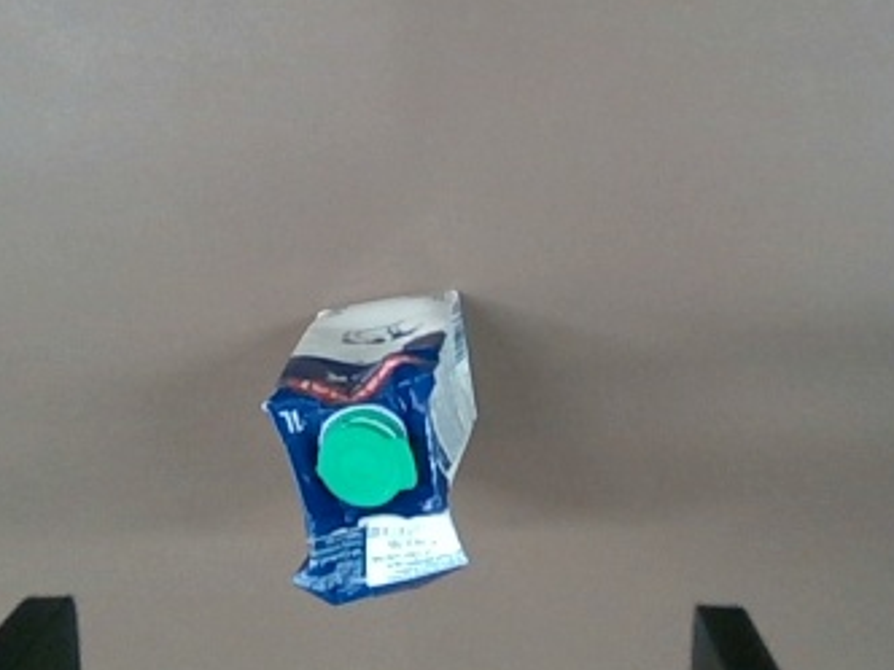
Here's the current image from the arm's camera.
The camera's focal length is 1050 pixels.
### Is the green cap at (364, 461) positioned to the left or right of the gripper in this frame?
Left

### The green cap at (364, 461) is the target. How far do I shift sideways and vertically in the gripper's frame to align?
Left: 2.1 cm / down: 3.3 cm

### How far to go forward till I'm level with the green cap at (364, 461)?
18.7 cm

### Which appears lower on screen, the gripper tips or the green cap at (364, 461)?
The gripper tips

